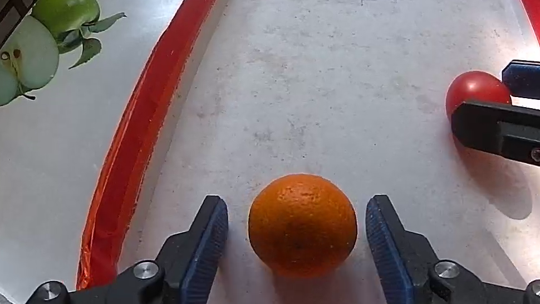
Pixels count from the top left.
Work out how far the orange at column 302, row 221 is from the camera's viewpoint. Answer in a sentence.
The estimated depth of the orange at column 302, row 221 from the camera is 9.8 centimetres.

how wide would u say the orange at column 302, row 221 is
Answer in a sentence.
The span of the orange at column 302, row 221 from edge to edge is 3.4 centimetres.

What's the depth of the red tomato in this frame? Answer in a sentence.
Judging by eye, the red tomato is 13.4 centimetres from the camera.

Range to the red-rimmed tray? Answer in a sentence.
Relative to the camera, the red-rimmed tray sits at a depth of 14.0 centimetres.

